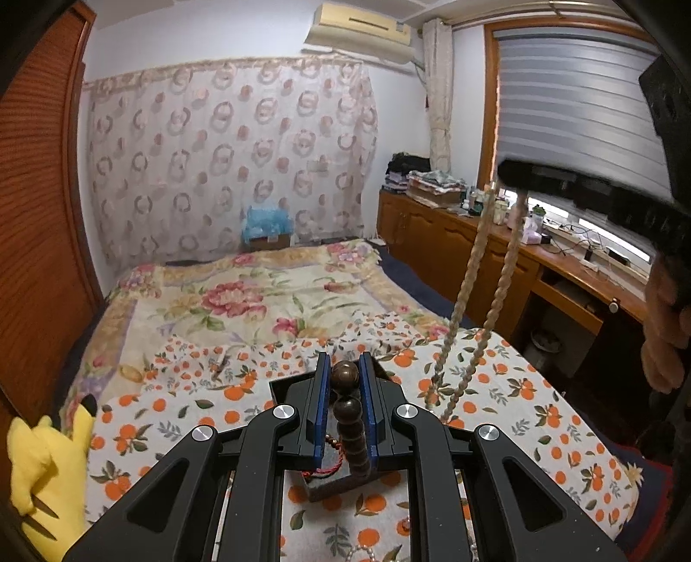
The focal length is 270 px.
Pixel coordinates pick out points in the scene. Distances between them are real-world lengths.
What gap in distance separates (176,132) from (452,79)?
216.7cm

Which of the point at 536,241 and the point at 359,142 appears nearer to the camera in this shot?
the point at 536,241

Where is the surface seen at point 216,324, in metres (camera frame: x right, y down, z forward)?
(-0.455, 0.108, 0.861)

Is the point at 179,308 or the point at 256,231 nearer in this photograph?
the point at 179,308

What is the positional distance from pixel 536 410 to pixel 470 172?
197.0cm

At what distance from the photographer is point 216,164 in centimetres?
158.4

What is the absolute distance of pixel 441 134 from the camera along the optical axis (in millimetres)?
1765

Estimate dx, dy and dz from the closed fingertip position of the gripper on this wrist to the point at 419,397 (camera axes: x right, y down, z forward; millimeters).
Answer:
(100, 103, 198)

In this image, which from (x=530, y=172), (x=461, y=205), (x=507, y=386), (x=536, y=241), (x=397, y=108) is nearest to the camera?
(x=530, y=172)

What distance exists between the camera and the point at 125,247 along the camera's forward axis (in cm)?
150.5

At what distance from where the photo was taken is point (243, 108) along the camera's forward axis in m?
1.457

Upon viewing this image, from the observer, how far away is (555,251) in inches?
44.86

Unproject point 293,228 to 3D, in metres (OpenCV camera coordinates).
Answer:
(-0.417, -0.529, 2.058)

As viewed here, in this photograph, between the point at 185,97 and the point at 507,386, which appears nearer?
the point at 507,386

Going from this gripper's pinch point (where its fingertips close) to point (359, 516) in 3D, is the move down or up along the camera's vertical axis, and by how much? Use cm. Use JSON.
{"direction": "down", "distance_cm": 18.1}

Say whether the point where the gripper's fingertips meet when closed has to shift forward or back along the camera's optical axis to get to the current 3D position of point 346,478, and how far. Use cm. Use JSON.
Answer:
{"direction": "forward", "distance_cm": 5.6}

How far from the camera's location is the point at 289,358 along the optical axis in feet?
2.423

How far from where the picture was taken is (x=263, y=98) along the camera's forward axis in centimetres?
147.1

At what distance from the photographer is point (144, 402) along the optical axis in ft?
0.860

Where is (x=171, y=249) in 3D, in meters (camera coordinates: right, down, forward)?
(-1.331, -0.345, 1.707)

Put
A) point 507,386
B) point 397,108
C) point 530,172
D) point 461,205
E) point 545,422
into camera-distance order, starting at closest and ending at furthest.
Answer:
point 530,172 → point 545,422 → point 507,386 → point 461,205 → point 397,108

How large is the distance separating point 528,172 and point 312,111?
2071 mm

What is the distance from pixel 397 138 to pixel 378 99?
0.391 m

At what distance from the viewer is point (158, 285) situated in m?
1.017

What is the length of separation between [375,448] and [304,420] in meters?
0.024

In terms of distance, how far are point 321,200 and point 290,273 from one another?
1.036 metres

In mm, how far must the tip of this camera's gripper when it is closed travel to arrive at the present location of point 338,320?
801
